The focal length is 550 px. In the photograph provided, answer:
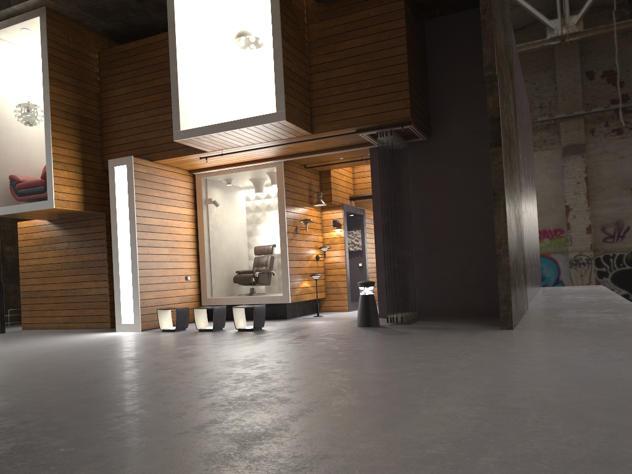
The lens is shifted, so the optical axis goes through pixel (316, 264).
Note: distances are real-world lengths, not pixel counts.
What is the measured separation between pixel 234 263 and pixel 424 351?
23.7 ft

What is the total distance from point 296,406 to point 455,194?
654 centimetres

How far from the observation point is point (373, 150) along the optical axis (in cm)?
976

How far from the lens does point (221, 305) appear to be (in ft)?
36.6

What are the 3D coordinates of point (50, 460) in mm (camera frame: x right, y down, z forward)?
(-1284, 948, 2648)

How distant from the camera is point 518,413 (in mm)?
3037

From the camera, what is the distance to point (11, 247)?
44.0ft

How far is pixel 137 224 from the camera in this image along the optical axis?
31.5 feet

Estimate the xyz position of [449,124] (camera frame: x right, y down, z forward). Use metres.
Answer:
(2.25, -2.35, 9.20)

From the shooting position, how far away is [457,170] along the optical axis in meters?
9.15

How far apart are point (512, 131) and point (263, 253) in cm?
568

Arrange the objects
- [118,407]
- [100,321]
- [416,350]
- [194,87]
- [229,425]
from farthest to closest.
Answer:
[100,321] > [194,87] > [416,350] > [118,407] > [229,425]

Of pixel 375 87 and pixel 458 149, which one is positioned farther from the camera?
pixel 458 149

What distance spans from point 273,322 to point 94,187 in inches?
166

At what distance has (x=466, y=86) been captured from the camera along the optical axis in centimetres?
909

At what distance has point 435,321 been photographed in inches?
338

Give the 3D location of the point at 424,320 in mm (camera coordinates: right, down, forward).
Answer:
(1748, 904, 8774)

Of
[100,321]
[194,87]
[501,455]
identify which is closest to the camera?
[501,455]

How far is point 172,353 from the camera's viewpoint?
6393 millimetres

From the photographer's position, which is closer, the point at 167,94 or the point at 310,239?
the point at 167,94

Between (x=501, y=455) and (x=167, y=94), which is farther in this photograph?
(x=167, y=94)

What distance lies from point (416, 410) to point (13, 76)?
10.7m

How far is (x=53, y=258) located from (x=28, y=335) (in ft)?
5.80
